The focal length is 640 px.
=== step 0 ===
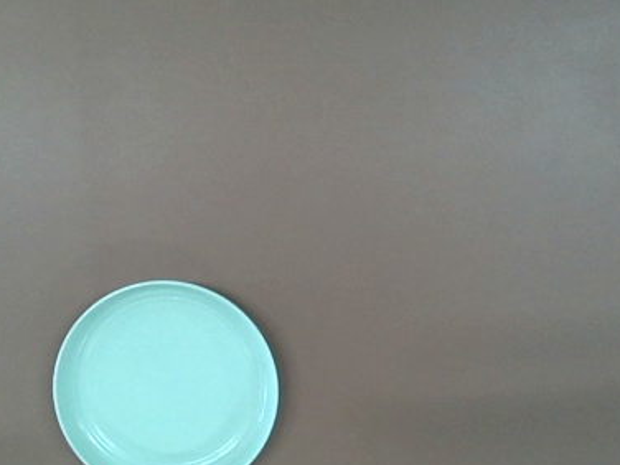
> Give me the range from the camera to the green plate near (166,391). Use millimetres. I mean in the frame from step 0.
Close to 562 mm.
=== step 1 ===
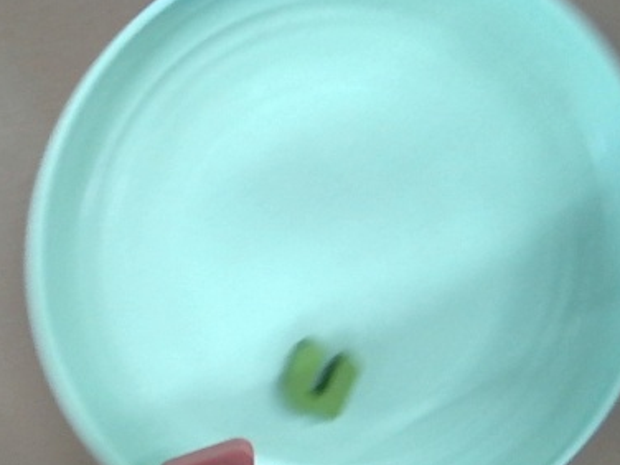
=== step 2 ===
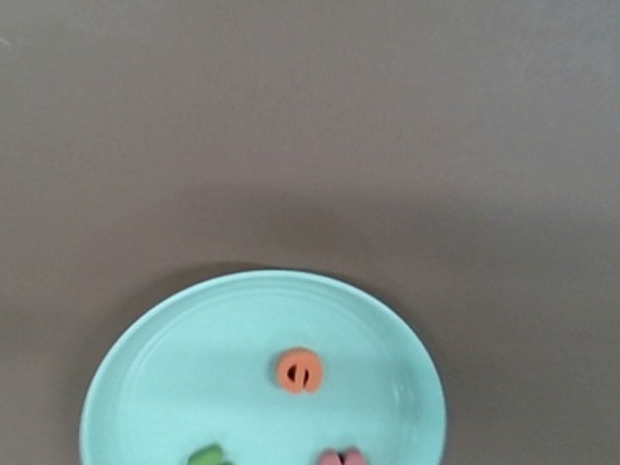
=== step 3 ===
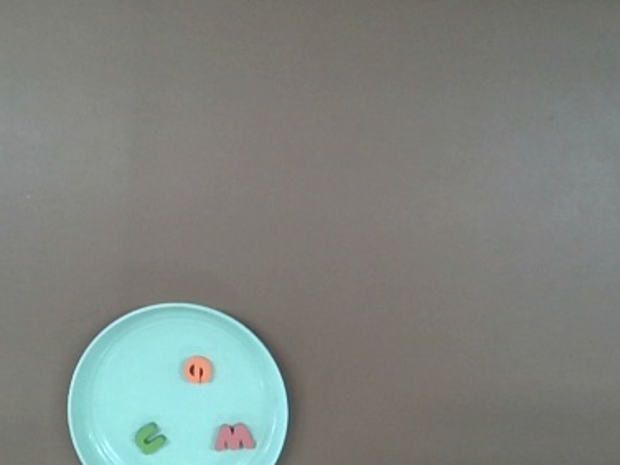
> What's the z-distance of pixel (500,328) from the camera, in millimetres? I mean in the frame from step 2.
Looks like 371 mm.
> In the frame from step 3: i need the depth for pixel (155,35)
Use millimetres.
That's 576 mm.
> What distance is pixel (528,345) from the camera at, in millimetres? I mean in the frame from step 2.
Pixel (528,345) sits about 376 mm away.
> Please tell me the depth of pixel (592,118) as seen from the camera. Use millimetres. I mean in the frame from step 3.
The depth is 599 mm.
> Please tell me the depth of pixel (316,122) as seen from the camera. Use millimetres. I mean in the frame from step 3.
About 584 mm from the camera.
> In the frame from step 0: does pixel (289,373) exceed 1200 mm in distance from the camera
no
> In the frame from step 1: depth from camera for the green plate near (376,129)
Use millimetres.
The camera is 217 mm from the green plate near (376,129).
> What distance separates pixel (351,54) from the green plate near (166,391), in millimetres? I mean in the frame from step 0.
roughly 339 mm
